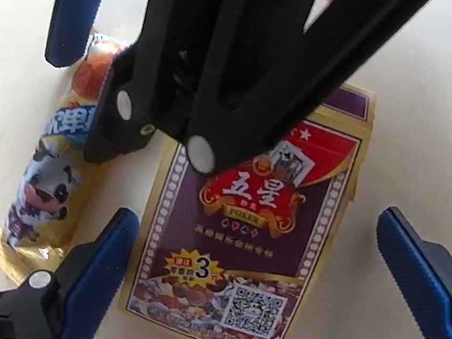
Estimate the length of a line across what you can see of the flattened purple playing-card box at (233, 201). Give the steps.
Physical size ≈ 5.8 cm
Opposite edges: (158, 175), (334, 236)
Size in pixels = √((334 - 158)² + (236 - 175)²) = 186 px
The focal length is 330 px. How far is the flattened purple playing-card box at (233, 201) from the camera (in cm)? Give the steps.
Depth = focal length × physical size / size in pixels = 330 × 5.8 / 186 = 10.3 cm
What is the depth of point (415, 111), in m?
0.133
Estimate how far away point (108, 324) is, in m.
0.109
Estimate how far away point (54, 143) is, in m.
0.094
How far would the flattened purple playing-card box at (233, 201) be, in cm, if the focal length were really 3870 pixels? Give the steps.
Depth = focal length × physical size / size in pixels = 3870 × 5.8 / 186 = 120.7 cm
